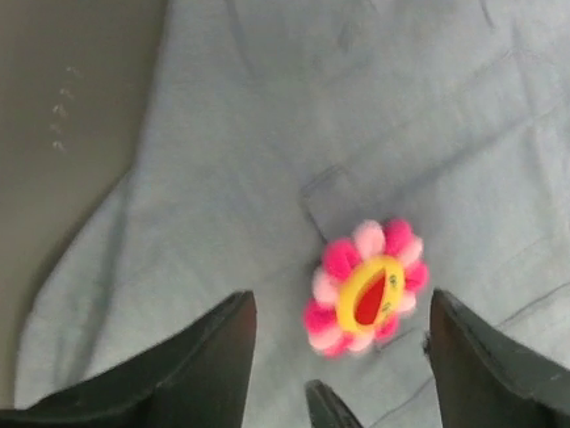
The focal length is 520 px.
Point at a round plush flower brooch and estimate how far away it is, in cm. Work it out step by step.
Location: (372, 275)
Opposite edges: (340, 354), (394, 220)
Size in the image = sqrt((394 - 340)^2 + (354 - 220)^2) = 144 px
True size ≈ 6.9 cm
Distance = focal length * true size / size in the image = 520 * 6.9 / 144 = 24.9 cm
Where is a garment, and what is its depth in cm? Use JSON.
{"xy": [527, 91], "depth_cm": 25.3}
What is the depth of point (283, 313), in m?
0.233
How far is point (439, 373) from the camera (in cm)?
13.3
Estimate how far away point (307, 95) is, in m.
0.191
